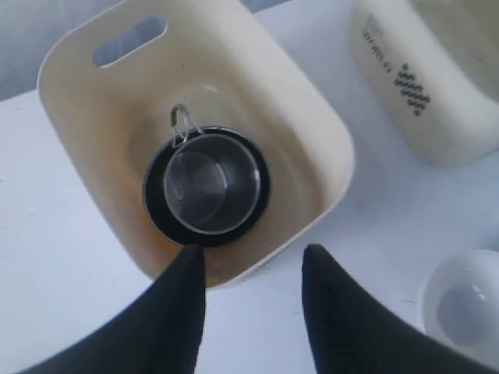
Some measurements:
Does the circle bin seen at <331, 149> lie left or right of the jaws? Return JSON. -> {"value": "right"}
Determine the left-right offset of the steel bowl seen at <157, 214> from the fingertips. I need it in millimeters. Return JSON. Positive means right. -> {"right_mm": -91}
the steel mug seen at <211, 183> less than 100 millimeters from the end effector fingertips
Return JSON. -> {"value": false}
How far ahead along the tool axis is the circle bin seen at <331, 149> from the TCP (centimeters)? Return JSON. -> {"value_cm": 20.3}
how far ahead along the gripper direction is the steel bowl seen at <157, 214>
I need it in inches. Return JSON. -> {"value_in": 9.3}
